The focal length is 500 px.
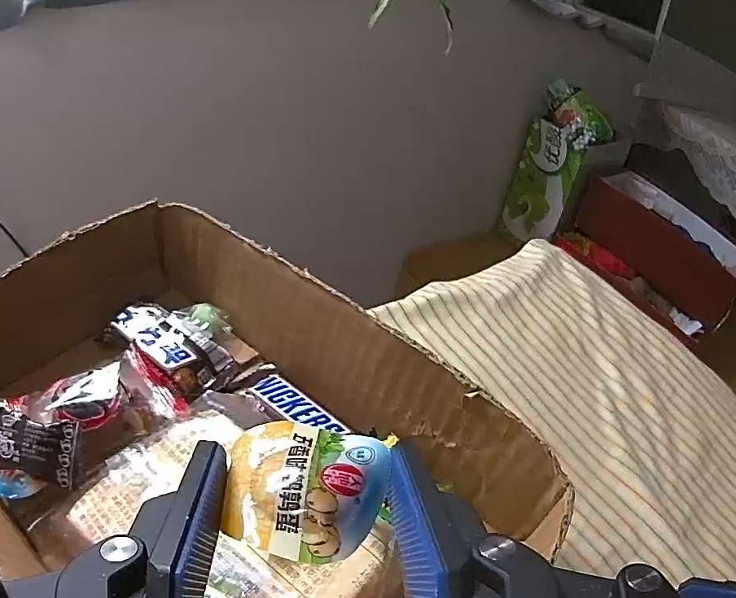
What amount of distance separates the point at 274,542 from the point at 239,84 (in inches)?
18.53

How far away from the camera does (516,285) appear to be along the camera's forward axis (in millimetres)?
342

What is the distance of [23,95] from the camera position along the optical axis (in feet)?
1.10

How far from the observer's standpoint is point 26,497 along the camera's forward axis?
16.0 centimetres

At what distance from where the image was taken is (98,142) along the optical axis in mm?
409

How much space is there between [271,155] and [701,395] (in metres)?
0.48

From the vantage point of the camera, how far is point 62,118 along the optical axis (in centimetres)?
37.1

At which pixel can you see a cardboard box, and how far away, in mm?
[445,419], 204 mm

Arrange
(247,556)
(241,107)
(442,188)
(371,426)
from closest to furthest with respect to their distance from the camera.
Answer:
(247,556), (371,426), (241,107), (442,188)

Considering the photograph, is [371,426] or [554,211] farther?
[554,211]

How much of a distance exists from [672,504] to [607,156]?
68.7cm

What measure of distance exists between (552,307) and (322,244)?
15.67 inches

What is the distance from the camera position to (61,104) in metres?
0.36

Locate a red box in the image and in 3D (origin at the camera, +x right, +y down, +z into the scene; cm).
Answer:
(657,256), at (46.5, -7.2, 70.3)

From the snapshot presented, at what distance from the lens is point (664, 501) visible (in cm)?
23.2

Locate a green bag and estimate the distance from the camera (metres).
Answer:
(551, 159), 0.763 metres

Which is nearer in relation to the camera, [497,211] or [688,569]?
[688,569]

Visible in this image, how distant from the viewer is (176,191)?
49.5 cm

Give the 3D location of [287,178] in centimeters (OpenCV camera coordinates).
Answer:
(-9.3, -14.3, 57.6)

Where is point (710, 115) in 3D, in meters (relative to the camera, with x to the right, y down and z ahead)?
(0.877, -0.464, 0.985)
